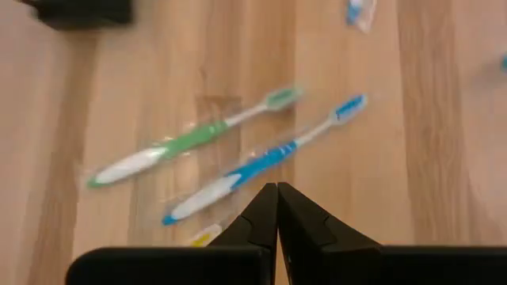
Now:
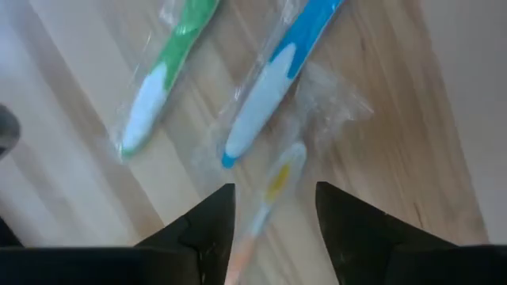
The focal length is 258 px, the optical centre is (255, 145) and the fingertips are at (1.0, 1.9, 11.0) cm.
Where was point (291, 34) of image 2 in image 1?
[241, 170]
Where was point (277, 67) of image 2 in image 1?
[226, 181]
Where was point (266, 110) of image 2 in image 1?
[207, 201]
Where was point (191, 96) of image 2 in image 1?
[165, 173]
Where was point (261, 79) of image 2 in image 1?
[213, 184]
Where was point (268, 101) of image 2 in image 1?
[212, 197]
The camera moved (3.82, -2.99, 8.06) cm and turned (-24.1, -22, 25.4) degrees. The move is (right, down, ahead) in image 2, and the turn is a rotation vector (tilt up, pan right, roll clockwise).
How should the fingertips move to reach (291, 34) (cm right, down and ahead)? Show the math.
Match in image 1: (241, 170)
Lens distortion: small
Corrected for the turn = (241, 170) rotated by (24.1, 22, -25.4) degrees = (331, 39)
Parallax in x = 331 - 291 = 40 px
Pixels from centre = 331 - 255 = 76 px
Depth = (focal length * move right - pixels from centre * move ahead) / parallax = (258 * 3.82 - 76 * 8.06) / 40 = (985.56 - 612.56) / 40 = 373 / 40 = 9.3 cm
Right of the camera = (x - centre x) * depth / focal length = (291 - 255) * 9.3 / 258 = 1.3 cm
Down from the camera = (y - centre y) * depth / focal length = (34 - 145) * 9.3 / 258 = -4.0 cm
From the fingertips = (right, down, depth) - fingertips = (1.3, -4.0, 9.3) - (1.0, 1.9, 11.0) = (0.3, -5.9, -1.7) cm
Between the fingers? no
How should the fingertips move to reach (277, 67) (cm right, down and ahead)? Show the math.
Match in image 1: (226, 181)
Lens distortion: small
Corrected for the turn = (226, 181) rotated by (24.1, 22, -25.4) degrees = (320, 58)
Parallax in x = 320 - 277 = 43 px
Pixels from centre = 320 - 255 = 65 px
Depth = (focal length * move right - pixels from centre * move ahead) / parallax = (258 * 3.82 - 65 * 8.06) / 43 = (985.56 - 523.9) / 43 = 461.66 / 43 = 10.7 cm
Right of the camera = (x - centre x) * depth / focal length = (277 - 255) * 10.7 / 258 = 0.9 cm
Down from the camera = (y - centre y) * depth / focal length = (67 - 145) * 10.7 / 258 = -3.2 cm
From the fingertips = (right, down, depth) - fingertips = (0.9, -3.2, 10.7) - (1.0, 1.9, 11.0) = (-0.1, -5.1, -0.3) cm
Between the fingers? no
